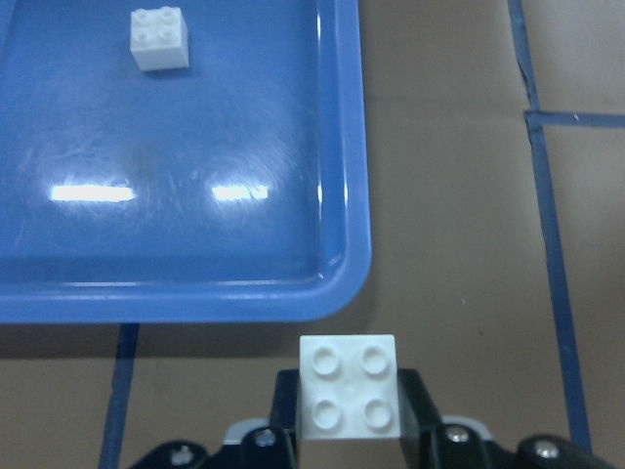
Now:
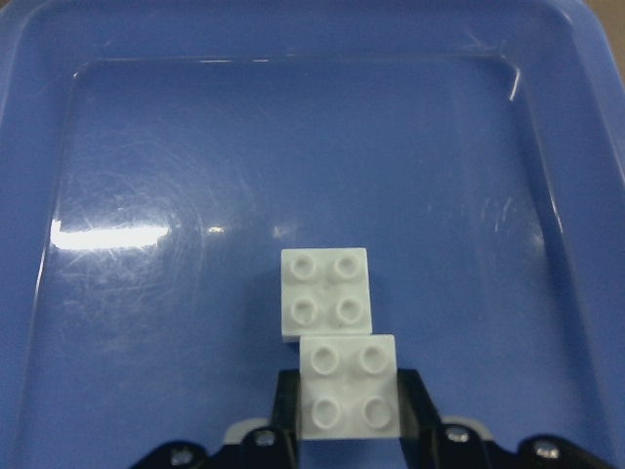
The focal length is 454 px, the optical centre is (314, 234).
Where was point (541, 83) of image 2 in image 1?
out of view
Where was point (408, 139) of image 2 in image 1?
out of view
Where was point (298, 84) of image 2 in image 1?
out of view
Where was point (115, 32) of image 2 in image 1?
out of view
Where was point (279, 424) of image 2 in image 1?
on the gripper
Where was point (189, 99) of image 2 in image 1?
out of view
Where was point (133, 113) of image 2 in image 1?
out of view
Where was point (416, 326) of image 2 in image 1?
[221, 66]
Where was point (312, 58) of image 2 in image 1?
out of view
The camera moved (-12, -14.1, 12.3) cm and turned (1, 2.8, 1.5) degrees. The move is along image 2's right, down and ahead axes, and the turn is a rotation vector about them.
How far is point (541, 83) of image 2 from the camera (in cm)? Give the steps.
Match in image 1: out of view, so can't triangulate
Depth: about 21.4 cm
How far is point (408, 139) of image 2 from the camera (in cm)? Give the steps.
Match in image 1: out of view, so can't triangulate
Depth: about 21.0 cm
